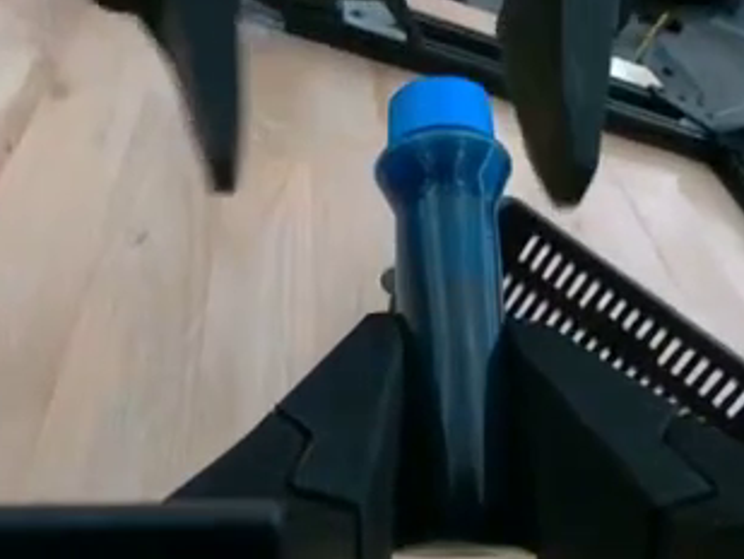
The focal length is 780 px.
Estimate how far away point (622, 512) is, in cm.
6.5
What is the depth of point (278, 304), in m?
0.328
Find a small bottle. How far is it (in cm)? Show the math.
Pixel: (441, 169)
Opposite edges: (443, 78), (443, 540)
Span in the image = 540 - 78 = 462 px
Real span ≈ 6.4 cm
Distance = focal length · real span / span in the image = 780 · 6.4 / 462 = 10.8 cm
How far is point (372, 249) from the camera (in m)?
0.382
